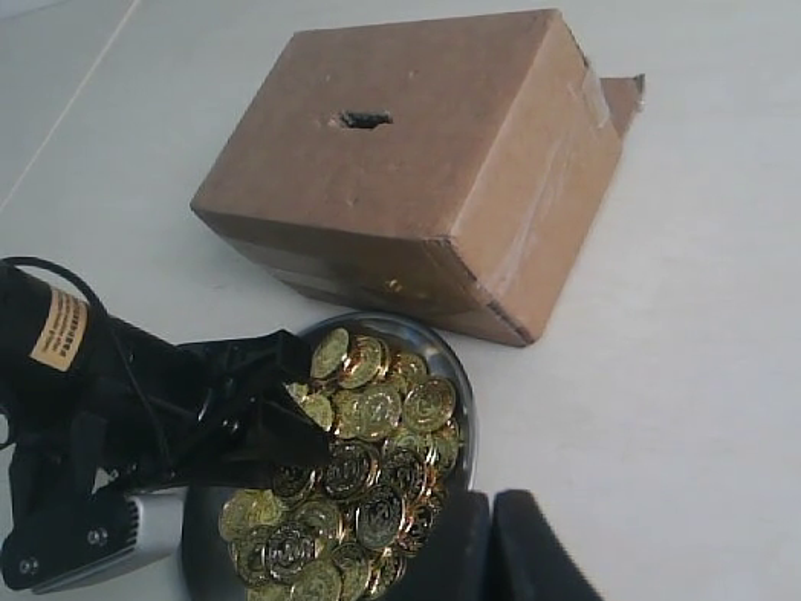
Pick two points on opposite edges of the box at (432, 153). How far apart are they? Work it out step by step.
Actual size ≈ 21.6 cm
Opposite edges: (266, 78), (590, 224)
Size in the image = sqrt((590 - 266)^2 + (224 - 78)^2) = 355 px
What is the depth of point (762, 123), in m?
0.411
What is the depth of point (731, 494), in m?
0.328
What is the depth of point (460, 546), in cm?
9.6
